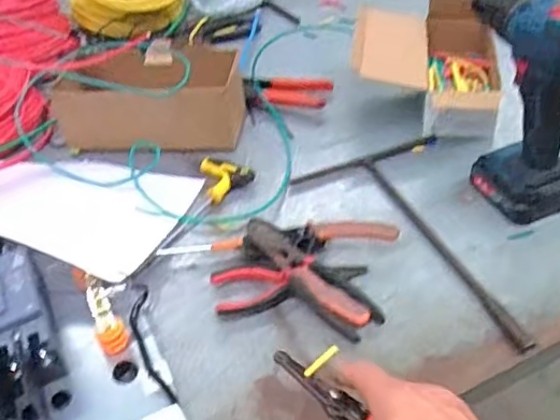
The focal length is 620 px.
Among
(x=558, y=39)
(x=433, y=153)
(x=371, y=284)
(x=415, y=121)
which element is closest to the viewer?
(x=558, y=39)

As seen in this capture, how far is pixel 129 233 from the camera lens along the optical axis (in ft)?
2.14

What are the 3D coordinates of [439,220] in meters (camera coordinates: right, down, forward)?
(0.170, 0.011, 0.660)

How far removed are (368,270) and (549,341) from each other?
0.573 feet

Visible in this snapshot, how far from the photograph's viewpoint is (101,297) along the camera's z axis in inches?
21.98

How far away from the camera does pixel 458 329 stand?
0.56 meters

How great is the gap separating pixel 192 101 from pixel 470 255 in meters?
0.37

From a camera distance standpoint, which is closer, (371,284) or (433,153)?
(371,284)

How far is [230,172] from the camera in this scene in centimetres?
72.2

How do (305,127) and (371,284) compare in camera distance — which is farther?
(305,127)

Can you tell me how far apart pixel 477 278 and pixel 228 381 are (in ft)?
0.84

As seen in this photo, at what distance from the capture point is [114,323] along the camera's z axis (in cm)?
55.5

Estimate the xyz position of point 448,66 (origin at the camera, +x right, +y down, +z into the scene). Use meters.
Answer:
(0.224, -0.191, 0.818)

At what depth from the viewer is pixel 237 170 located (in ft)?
2.38

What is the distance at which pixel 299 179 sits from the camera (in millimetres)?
722

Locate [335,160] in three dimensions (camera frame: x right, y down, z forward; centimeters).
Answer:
(7.0, -6.2, 76.8)

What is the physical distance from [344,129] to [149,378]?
426 millimetres

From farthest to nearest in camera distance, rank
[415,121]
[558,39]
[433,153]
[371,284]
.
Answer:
1. [415,121]
2. [433,153]
3. [371,284]
4. [558,39]

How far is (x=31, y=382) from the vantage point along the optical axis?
517 mm

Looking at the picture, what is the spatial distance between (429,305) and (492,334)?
6.2cm

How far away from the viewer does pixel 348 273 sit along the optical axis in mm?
614

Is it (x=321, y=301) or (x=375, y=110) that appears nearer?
(x=321, y=301)

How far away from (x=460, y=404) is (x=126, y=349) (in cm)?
30.2
